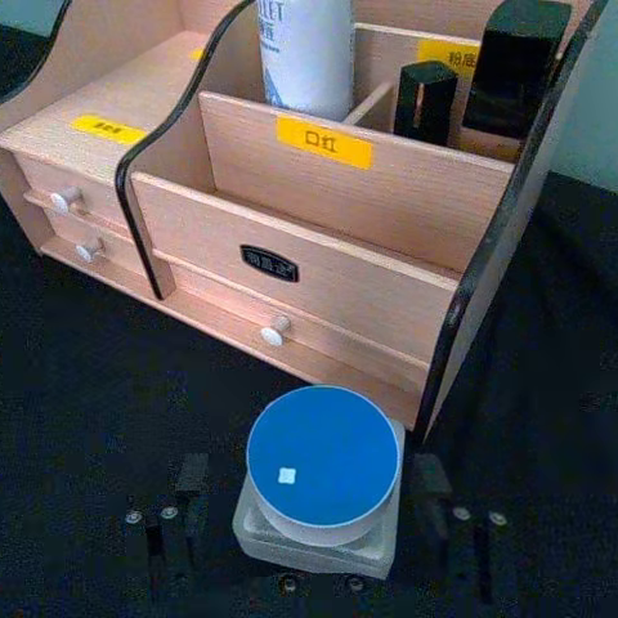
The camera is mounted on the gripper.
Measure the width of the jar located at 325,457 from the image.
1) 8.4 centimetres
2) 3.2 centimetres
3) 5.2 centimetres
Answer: 3
